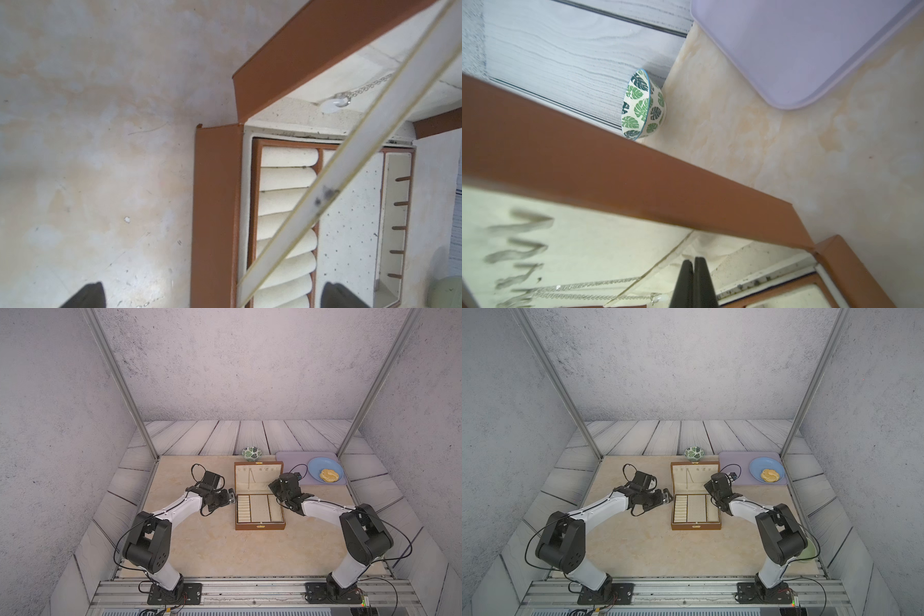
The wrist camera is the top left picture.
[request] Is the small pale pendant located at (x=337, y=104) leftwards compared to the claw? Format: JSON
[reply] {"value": false}
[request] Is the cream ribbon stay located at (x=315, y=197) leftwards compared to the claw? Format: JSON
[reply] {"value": false}
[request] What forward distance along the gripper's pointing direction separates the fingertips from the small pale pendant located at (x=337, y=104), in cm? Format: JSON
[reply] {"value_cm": 8.7}
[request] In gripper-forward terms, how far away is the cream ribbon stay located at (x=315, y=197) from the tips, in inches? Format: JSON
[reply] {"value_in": 0.5}
